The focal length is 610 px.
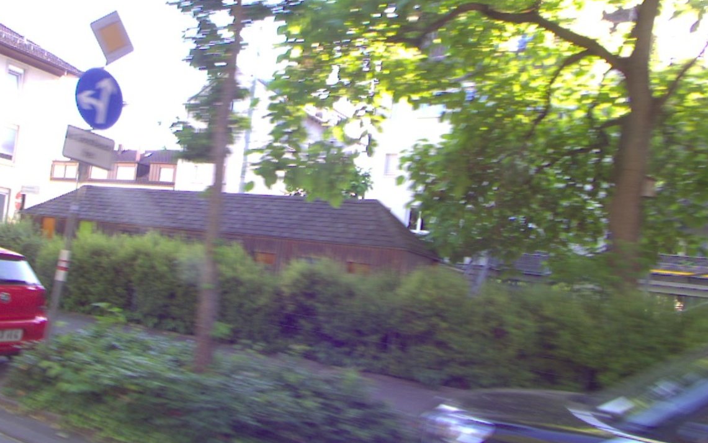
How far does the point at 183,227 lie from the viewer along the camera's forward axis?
12.6 m

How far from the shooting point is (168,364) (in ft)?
18.7

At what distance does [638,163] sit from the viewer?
373 inches

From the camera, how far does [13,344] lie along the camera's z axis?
6303mm

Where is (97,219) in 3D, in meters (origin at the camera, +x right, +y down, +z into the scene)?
(-5.98, -0.09, 13.69)

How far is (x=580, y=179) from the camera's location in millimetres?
14002

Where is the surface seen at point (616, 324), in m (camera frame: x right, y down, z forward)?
(3.12, 1.21, 7.86)

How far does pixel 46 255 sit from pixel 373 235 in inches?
255

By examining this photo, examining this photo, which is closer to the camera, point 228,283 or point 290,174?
point 290,174

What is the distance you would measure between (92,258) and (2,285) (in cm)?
520

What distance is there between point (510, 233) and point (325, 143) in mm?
6727

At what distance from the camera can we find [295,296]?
9.74 metres

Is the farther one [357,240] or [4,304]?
[357,240]

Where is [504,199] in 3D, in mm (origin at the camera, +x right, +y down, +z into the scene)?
(2878, -391, 12568)

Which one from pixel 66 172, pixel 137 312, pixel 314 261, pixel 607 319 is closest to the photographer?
pixel 607 319

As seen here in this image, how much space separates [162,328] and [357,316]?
3.79 m

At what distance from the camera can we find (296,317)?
9.98 meters

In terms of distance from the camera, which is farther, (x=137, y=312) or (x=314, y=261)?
(x=137, y=312)

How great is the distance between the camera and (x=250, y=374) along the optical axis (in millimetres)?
5836

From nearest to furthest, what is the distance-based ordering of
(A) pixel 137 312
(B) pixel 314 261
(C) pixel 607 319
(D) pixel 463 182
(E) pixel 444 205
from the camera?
(C) pixel 607 319, (B) pixel 314 261, (A) pixel 137 312, (D) pixel 463 182, (E) pixel 444 205

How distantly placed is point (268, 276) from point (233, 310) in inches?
35.0

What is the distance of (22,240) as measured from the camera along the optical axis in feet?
40.0

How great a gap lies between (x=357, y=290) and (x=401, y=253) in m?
1.52
